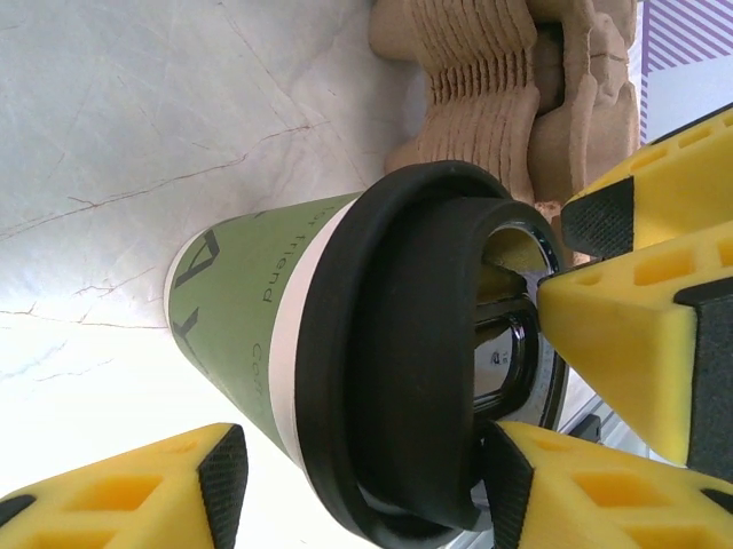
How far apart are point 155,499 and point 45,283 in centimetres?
11.2

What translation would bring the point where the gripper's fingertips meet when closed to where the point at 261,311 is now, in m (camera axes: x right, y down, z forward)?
(-0.023, -0.027, 0.007)

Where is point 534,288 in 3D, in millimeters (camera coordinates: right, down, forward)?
(45, 3, 116)

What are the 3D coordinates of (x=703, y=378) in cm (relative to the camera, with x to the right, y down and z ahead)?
(5.5, 1.6, 7.2)

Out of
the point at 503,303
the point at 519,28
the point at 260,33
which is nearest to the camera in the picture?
the point at 503,303

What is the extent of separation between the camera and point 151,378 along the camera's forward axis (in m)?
0.17

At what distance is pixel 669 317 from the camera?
2.76 inches

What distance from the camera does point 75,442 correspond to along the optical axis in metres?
0.15

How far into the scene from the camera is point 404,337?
0.261ft

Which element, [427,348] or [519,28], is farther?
[519,28]

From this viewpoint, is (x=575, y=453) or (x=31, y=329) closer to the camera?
(x=575, y=453)

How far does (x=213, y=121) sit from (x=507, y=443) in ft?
0.51

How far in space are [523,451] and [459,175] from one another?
0.06 m

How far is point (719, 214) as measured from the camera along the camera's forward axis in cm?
12.0

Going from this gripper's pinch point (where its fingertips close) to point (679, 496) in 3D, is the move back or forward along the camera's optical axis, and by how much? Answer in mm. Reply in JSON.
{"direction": "back", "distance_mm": 32}

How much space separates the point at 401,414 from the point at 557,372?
61 mm

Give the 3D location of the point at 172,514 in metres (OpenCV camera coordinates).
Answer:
(-0.025, 0.032, 0.060)

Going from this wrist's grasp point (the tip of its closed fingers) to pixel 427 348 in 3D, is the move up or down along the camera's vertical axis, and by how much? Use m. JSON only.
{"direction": "up", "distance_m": 0.023}

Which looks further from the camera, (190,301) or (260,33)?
(260,33)

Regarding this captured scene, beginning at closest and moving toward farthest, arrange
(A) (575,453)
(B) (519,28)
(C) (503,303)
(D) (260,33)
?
(A) (575,453)
(C) (503,303)
(B) (519,28)
(D) (260,33)

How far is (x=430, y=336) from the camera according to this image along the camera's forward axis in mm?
78

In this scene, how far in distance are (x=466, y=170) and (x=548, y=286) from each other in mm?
32

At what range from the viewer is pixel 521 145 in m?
0.16

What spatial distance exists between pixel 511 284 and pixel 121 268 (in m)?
0.13

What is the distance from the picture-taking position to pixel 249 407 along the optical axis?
0.353 feet

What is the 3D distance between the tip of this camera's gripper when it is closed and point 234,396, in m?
0.04

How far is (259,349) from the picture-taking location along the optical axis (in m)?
0.10
